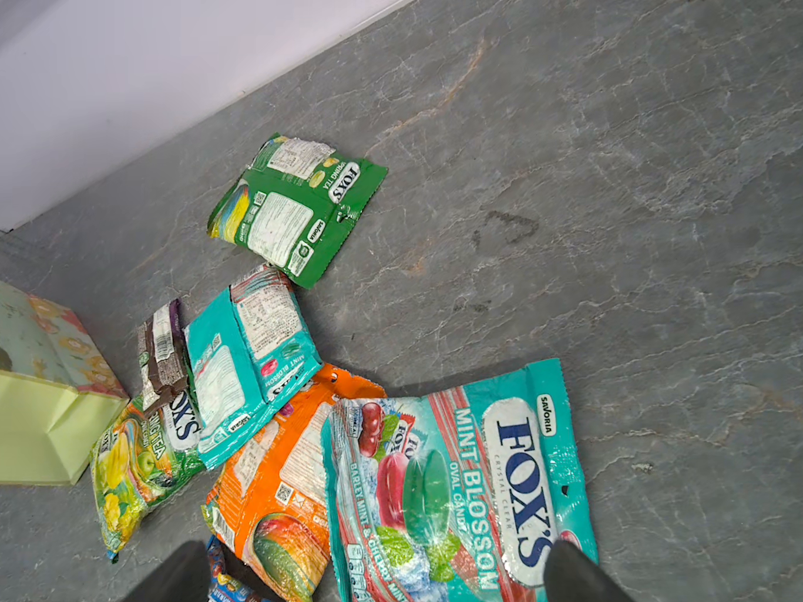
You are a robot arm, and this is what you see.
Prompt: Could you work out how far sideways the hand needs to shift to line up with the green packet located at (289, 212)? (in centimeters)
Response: 7.7 centimeters left, approximately.

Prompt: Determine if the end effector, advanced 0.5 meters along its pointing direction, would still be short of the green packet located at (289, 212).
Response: No

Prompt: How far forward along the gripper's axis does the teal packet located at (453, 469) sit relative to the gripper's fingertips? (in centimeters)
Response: About 12.0 centimeters.

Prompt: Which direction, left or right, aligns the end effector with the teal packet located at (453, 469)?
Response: Pretty sure it's right.

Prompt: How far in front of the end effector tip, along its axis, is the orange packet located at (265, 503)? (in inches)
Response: Approximately 5.8 inches.

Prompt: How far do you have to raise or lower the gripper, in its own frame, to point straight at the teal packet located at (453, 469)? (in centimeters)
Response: Move the gripper 8.8 centimeters down.

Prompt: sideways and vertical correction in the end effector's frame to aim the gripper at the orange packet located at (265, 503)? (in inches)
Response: Move 3.1 inches left and 5.7 inches down.

